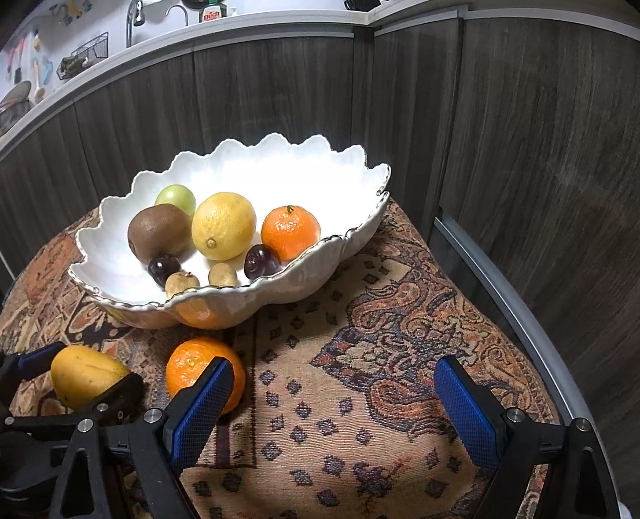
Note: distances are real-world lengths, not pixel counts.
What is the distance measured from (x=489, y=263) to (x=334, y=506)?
12.58 inches

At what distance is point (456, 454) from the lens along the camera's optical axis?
0.10m

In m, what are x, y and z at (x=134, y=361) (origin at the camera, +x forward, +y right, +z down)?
(0.152, -0.135, 0.070)

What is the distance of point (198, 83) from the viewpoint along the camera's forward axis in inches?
20.62

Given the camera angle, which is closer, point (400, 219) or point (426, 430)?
point (426, 430)

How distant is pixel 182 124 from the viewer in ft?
1.91

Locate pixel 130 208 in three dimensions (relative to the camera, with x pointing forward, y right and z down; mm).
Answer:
(244, -209, -61)

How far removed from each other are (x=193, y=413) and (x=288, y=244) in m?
0.14

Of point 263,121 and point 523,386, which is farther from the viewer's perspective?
point 263,121

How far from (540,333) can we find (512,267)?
0.08 m

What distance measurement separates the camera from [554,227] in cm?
18.5

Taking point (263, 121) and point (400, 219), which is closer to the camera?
point (400, 219)

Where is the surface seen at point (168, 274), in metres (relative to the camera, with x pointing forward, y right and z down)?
(0.191, -0.120, 0.010)

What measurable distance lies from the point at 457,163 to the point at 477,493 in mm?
377

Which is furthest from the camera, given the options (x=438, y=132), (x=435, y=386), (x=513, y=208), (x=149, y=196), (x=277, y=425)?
(x=438, y=132)

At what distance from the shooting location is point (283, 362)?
0.15m

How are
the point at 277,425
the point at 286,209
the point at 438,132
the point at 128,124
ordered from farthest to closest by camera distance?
the point at 128,124 → the point at 438,132 → the point at 286,209 → the point at 277,425

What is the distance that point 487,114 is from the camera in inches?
9.68

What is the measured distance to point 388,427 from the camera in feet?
0.39

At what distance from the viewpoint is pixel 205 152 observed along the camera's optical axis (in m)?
0.64

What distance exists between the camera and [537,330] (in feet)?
0.70

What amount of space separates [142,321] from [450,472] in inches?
7.23

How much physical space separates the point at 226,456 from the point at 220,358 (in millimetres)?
60
